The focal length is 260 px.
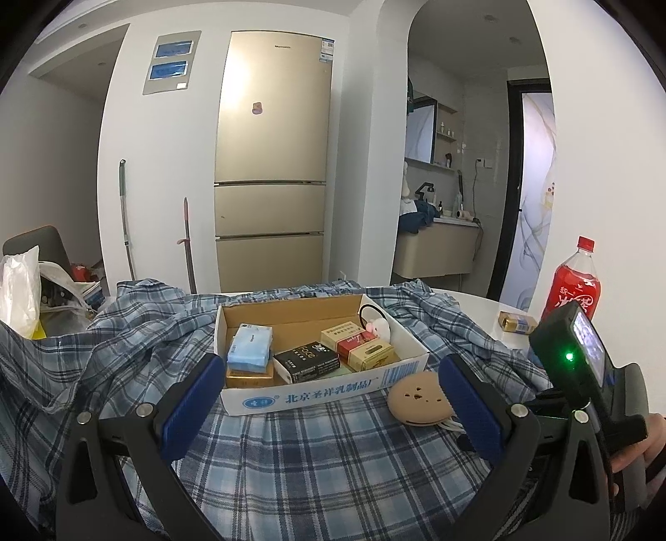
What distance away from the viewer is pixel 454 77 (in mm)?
1630

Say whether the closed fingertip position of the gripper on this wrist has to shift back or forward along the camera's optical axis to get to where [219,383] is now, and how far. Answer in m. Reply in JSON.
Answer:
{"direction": "back", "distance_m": 0.034}

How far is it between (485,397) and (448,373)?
2.8 centimetres

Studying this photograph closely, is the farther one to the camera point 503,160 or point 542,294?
point 503,160

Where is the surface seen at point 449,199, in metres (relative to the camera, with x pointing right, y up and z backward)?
(1.047, 0.730, -2.050)

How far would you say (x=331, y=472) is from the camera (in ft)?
0.568

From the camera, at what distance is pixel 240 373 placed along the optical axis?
0.248 m

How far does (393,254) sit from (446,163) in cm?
113.0

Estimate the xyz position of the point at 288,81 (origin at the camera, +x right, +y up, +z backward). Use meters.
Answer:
(-0.207, 0.918, -0.904)

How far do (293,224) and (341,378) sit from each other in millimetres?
1023

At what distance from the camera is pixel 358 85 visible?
124.2cm

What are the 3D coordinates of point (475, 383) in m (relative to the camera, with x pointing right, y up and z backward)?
(0.053, -0.039, -0.079)

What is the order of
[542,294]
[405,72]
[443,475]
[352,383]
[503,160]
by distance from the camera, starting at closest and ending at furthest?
1. [443,475]
2. [352,383]
3. [542,294]
4. [405,72]
5. [503,160]

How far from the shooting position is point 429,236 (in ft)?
5.062

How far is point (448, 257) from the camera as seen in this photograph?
169.6cm

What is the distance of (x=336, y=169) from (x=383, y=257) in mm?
708

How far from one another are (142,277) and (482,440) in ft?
6.245

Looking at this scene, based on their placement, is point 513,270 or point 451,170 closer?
point 513,270

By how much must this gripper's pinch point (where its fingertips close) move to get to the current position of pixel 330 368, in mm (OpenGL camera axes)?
(-3, -64, -146)

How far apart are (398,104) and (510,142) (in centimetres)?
107.0

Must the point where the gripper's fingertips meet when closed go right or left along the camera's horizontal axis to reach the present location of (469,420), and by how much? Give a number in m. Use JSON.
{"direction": "right", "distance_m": 0.050}

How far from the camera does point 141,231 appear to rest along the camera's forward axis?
1.304m

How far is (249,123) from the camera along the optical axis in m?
0.930

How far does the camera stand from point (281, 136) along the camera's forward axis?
1.002 m

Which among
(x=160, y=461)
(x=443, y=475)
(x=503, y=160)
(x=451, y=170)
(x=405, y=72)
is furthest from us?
(x=451, y=170)

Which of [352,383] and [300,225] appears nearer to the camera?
[352,383]

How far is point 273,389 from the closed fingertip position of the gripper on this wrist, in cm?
12.1
